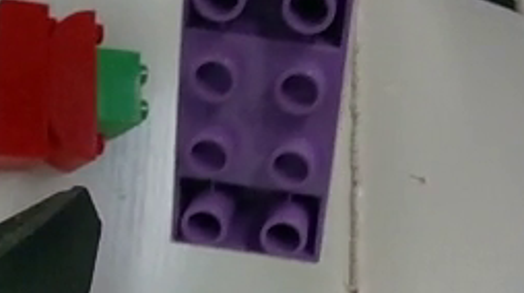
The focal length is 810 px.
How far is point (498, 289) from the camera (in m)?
0.467
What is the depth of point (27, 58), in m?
0.318
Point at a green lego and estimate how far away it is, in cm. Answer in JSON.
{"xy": [122, 75], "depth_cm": 33.9}
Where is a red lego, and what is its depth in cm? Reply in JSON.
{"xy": [40, 60], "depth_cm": 32.0}
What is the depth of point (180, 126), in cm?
15.7
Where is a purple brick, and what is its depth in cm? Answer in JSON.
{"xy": [265, 13], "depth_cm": 15.0}
